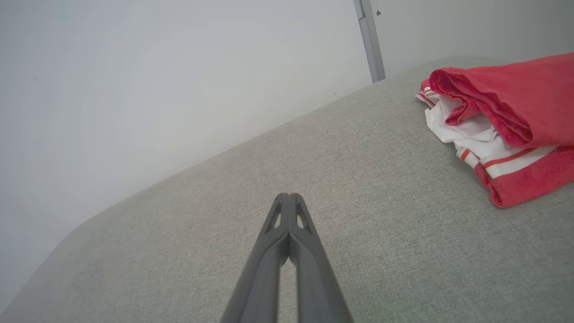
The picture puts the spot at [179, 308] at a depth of 215 mm.
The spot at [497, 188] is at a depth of 158 mm.
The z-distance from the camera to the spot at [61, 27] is 456 mm.
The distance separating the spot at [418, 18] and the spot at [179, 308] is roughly 813 mm.
